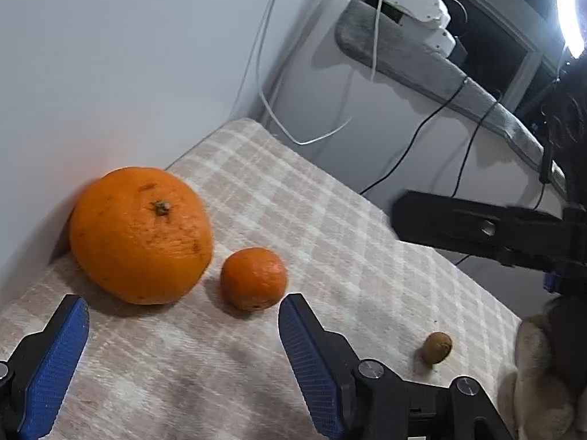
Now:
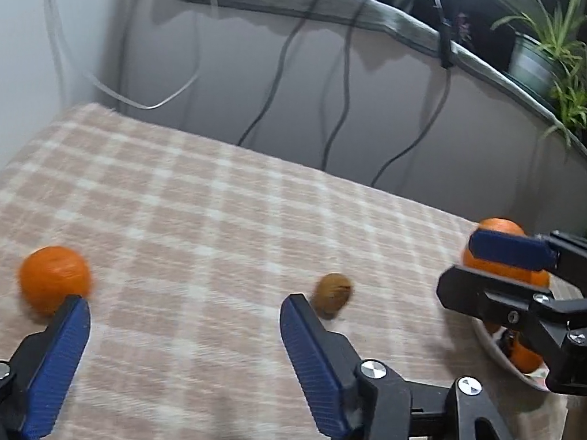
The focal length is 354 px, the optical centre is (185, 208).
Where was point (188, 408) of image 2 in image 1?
hidden
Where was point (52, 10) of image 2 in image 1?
[262, 30]
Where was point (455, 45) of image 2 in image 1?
[554, 164]
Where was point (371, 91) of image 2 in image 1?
[476, 185]
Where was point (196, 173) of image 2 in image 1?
[344, 217]
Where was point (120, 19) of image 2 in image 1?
[285, 51]
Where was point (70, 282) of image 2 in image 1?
[279, 284]
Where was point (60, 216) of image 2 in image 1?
[242, 221]
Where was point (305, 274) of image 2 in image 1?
[416, 328]
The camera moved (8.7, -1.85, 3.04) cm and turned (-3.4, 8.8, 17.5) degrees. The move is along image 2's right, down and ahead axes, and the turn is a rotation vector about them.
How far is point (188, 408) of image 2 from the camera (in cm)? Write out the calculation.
Same point in image 1: hidden, so can't triangulate
Depth ≈ 15.1 cm
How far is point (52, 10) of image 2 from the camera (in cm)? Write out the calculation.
Same point in image 1: (262, 30)
Lens distortion: too large to triangulate
Depth ≈ 25.7 cm
